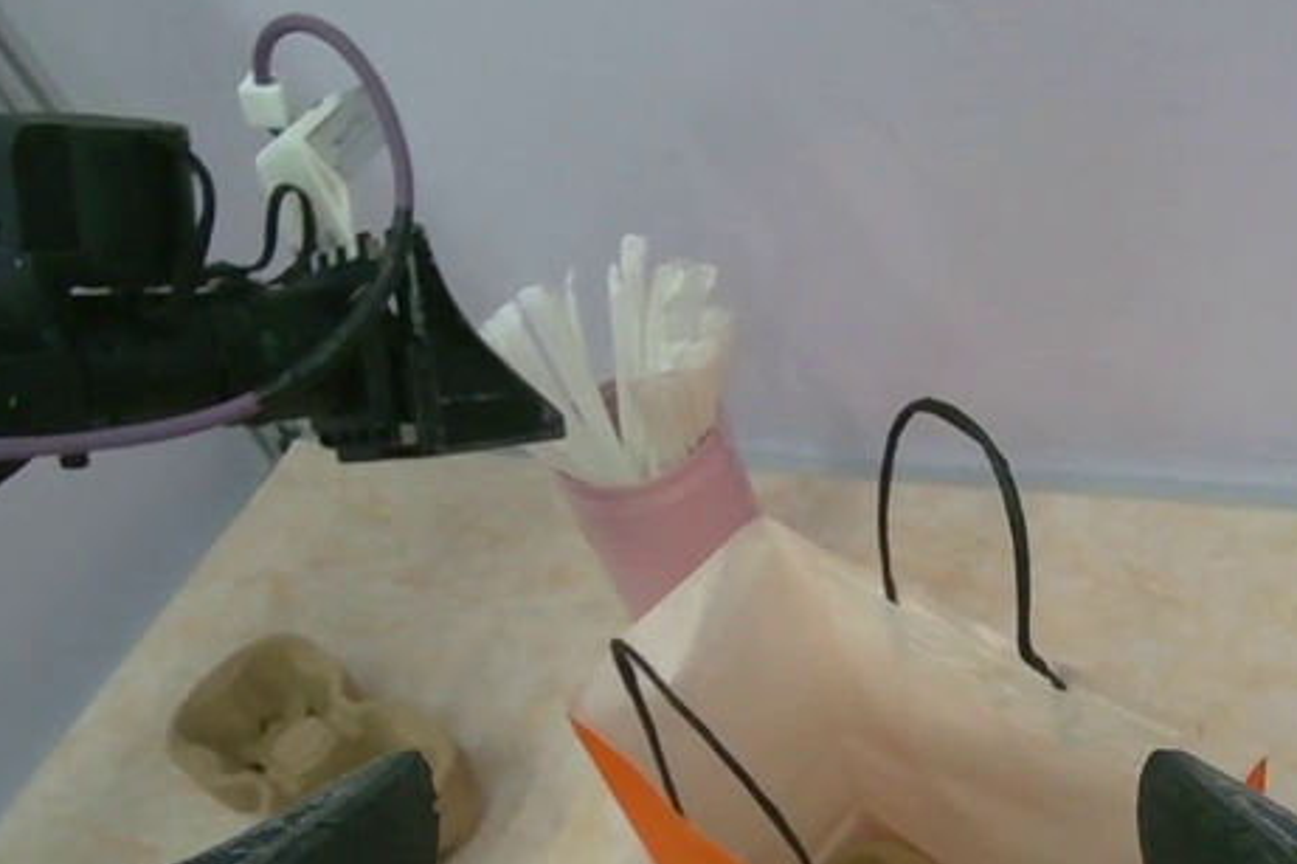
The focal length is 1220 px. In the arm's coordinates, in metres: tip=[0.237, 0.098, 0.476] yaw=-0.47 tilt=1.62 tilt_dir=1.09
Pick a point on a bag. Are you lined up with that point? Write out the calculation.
Bag: at (848, 719)
Where the gripper would land if lowered straight down: below the picture
Gap right in the picture ≈ -0.048 m
Gap up in the picture ≈ 0.254 m
Picture right, in the arm's axes = (cos(yaw), sin(yaw)) = (cos(-0.47), sin(-0.47)) = (0.892, -0.453)
Picture up, in the arm's axes = (-sin(yaw), cos(yaw)) = (0.453, 0.892)
Move = gap right × picture right + gap up × picture up = -0.048 × (0.892, -0.453) + 0.254 × (0.453, 0.892) = (0.072, 0.248) m
Target = tip + move = (0.237, 0.098) + (0.072, 0.248) = (0.309, 0.346) m
Length of the move = √(0.072² + 0.248²) = 0.258 m
Lined up (within 0.02 m)? 0.258 ≥ 0.02, so no
